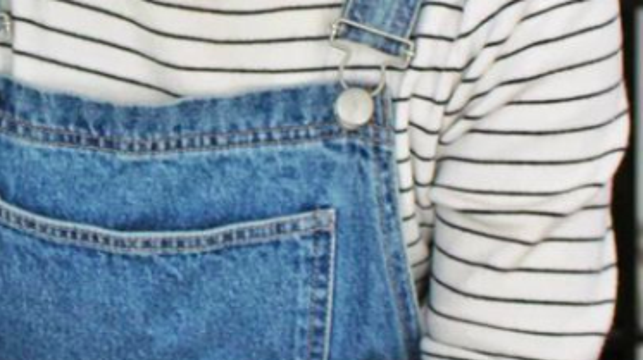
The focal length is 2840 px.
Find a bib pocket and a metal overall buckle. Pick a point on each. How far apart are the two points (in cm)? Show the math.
Bib pocket: pixel (145, 335), depth ~ 142.2 cm
Metal overall buckle: pixel (362, 95), depth ~ 138.9 cm
Gap across the image ~ 15.7 cm
Depth gap = 142.2 - 138.9 = 3.3 cm
Distance = sqrt(gap across the image**2 + depth gap**2) = sqrt(15.7**2 + 3.3**2) = 16.0 cm
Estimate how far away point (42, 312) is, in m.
1.43
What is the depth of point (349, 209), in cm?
141.3
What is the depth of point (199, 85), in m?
1.42
